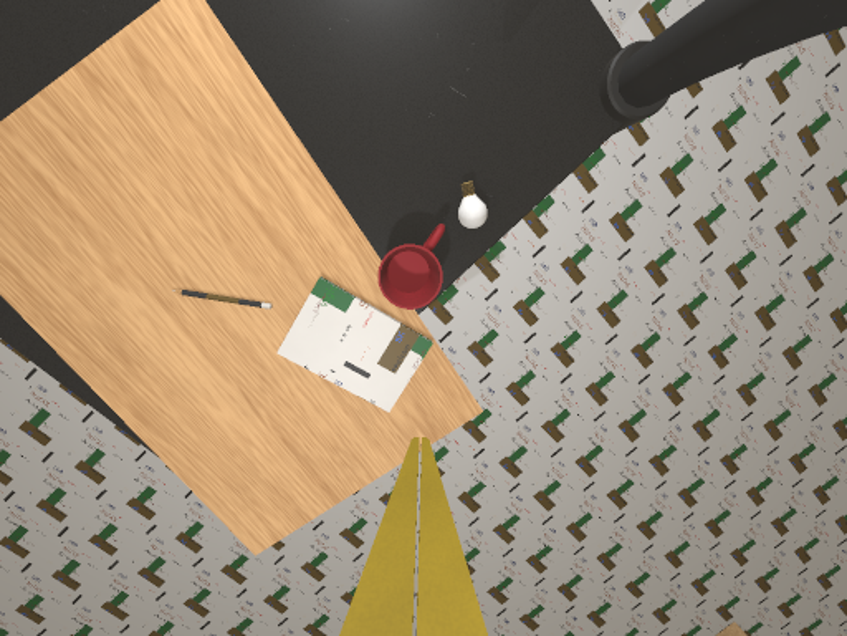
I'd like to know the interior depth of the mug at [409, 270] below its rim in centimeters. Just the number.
7.2
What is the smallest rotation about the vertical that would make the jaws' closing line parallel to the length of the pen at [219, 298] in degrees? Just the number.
9
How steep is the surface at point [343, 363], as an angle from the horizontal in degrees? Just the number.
0
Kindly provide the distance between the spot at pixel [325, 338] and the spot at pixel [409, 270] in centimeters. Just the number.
15.2
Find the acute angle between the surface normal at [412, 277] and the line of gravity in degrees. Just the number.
0
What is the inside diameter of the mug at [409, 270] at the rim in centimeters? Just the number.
7.2
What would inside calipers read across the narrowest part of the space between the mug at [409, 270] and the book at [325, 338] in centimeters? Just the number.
3.3
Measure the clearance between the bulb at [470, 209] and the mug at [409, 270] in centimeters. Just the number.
2.8
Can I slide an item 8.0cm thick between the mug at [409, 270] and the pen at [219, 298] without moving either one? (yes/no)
yes
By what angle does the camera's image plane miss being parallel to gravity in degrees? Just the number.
77
